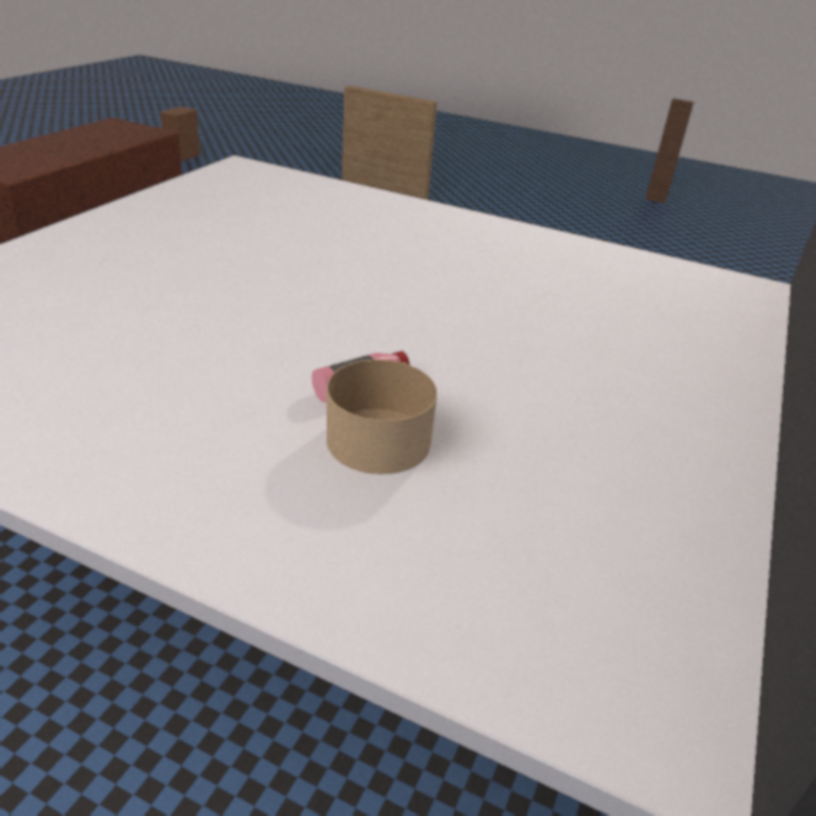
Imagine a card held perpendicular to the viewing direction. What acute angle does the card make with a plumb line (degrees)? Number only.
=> 35
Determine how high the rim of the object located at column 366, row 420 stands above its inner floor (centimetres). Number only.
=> 7.1
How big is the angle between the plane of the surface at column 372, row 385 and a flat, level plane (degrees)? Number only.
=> 90
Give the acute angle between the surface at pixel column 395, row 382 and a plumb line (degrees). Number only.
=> 0
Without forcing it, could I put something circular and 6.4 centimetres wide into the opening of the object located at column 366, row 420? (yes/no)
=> yes
